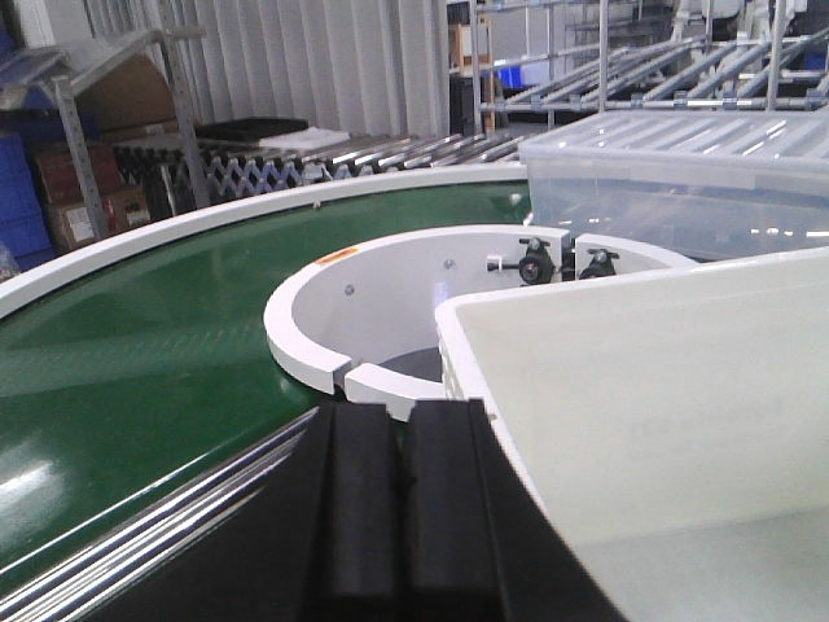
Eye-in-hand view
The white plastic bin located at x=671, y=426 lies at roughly 47.3 cm from the camera.
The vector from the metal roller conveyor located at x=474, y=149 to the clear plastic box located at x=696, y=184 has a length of 136.8 cm.
